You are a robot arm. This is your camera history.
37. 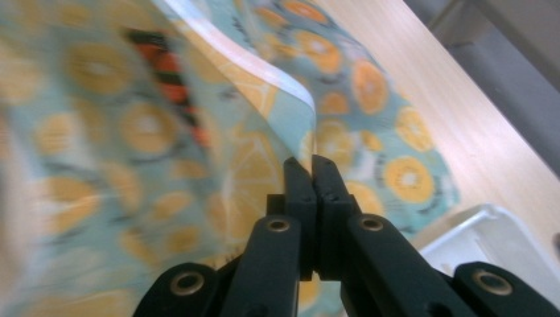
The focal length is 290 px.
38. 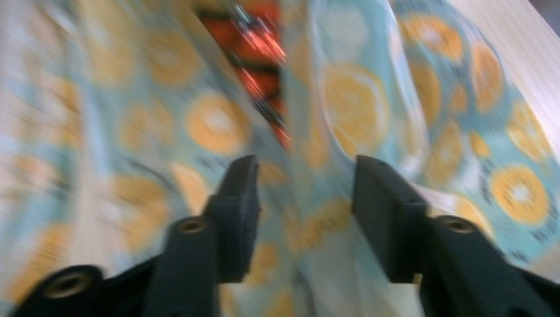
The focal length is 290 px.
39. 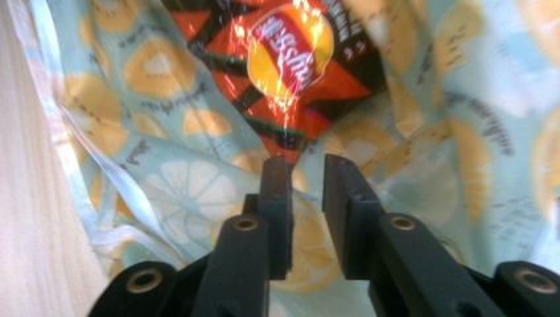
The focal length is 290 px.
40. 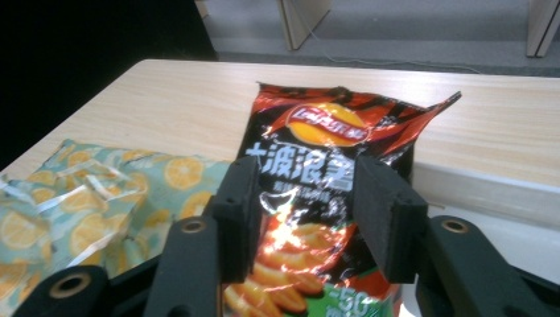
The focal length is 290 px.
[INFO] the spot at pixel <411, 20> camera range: 167.2 cm
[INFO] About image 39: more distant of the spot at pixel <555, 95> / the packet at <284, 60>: the packet at <284, 60>
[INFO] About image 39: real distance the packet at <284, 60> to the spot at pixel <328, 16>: 2.9 cm
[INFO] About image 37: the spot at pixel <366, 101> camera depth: 27.3 cm
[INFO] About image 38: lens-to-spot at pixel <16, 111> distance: 18.2 cm
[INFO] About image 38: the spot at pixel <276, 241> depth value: 18.7 cm
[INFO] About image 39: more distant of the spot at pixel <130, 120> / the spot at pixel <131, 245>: the spot at pixel <130, 120>
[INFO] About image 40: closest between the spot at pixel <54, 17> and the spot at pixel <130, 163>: the spot at pixel <130, 163>
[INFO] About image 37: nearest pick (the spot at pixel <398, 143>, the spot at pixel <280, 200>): the spot at pixel <280, 200>
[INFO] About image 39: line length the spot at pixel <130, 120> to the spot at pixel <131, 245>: 7.1 cm
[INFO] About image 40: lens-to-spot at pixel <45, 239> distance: 28.0 cm
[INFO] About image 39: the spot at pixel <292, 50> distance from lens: 13.8 cm
